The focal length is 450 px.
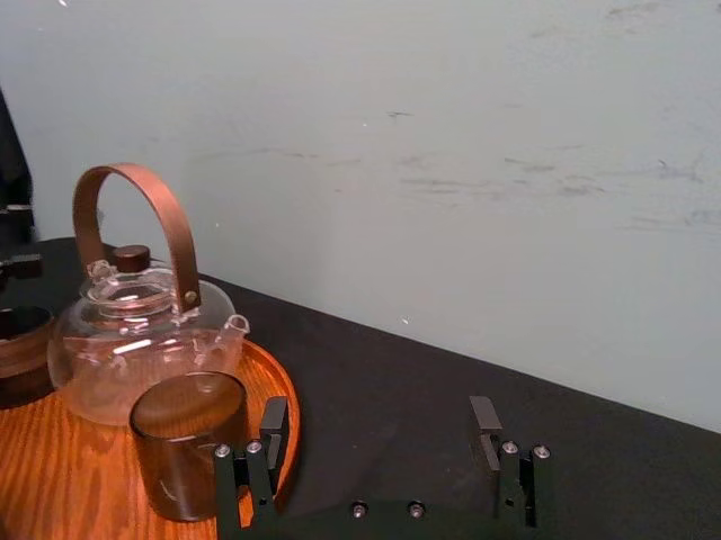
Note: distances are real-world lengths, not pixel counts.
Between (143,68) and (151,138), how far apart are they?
0.096 m

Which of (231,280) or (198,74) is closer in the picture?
(198,74)

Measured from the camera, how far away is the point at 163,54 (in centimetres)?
58.3

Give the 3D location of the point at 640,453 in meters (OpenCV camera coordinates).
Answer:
(0.198, 0.127, 0.313)

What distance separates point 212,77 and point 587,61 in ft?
1.392

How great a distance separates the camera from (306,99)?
1.543 feet

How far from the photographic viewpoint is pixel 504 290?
1.337 ft

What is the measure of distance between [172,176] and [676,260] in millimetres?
620

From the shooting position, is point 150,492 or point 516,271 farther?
point 516,271

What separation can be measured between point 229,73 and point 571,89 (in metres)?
0.385

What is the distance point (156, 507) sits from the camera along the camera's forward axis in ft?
0.855

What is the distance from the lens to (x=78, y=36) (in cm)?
68.3

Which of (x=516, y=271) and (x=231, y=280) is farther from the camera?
(x=231, y=280)

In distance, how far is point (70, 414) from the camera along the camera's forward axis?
348 millimetres

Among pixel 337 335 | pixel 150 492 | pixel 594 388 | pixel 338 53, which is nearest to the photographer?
pixel 150 492

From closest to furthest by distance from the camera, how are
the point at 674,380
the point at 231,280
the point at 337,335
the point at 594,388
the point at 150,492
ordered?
the point at 150,492
the point at 674,380
the point at 594,388
the point at 337,335
the point at 231,280

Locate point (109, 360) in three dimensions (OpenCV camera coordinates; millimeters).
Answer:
(-180, 60, 313)

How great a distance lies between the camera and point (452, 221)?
1.367 ft

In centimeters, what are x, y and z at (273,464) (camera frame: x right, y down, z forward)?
(-3.0, 6.3, 14.9)

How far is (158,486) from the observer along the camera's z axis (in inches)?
9.78

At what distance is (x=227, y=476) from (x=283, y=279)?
440 mm

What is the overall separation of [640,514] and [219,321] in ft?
1.026

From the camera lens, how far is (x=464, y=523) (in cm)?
12.1
